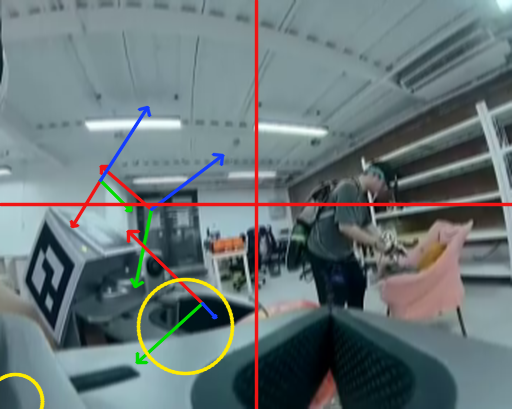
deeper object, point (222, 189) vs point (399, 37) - point (222, 189)
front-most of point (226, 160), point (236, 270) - point (236, 270)
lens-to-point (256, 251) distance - 14.8 feet
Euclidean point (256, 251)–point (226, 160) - 6.9 feet
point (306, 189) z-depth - 16.0 feet
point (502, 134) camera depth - 4.1 feet
